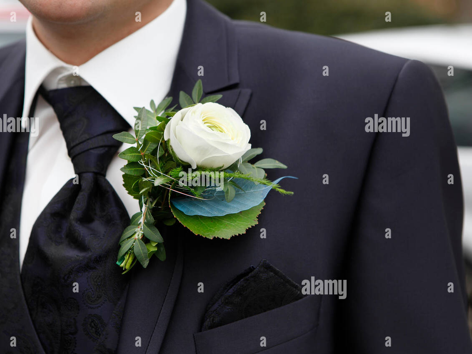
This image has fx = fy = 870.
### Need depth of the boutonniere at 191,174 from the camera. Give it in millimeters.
~554 millimeters.

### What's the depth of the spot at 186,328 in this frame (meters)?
~0.589 meters.

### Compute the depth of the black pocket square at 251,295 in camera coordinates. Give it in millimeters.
~585 millimeters.

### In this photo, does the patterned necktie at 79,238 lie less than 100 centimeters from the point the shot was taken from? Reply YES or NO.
YES.

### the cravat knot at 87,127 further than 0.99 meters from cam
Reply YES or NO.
NO.

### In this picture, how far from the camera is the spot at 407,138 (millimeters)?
~597 millimeters.

